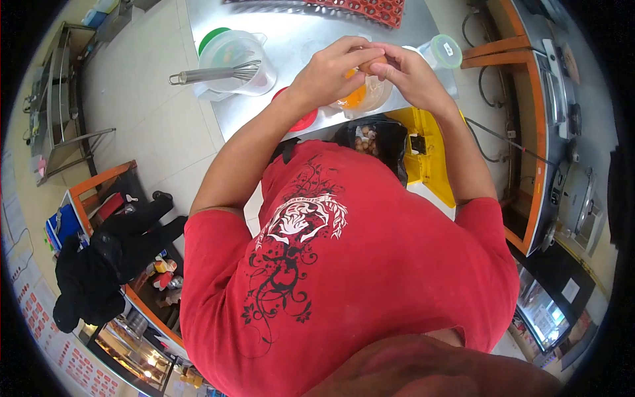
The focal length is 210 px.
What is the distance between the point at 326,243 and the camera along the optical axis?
0.207 m

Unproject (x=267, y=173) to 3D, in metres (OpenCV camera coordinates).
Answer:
(-0.128, -0.068, 0.568)

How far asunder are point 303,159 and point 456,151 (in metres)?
0.298

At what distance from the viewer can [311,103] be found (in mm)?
275

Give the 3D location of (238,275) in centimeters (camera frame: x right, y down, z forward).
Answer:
(-7.8, 8.2, 19.3)

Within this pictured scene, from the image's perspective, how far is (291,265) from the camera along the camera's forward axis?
19.1cm

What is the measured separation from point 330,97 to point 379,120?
1.995 feet

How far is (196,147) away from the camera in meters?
1.596

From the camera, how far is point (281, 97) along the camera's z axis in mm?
276

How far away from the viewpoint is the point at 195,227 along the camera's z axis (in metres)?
0.257

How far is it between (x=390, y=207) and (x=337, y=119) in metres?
0.395

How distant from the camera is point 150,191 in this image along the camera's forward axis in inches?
57.35

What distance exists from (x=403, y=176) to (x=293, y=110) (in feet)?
2.589

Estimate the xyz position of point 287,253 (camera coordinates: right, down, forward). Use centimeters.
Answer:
(-2.6, 5.7, 20.1)

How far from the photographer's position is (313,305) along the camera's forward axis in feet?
0.532

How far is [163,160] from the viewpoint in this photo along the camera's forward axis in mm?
1357
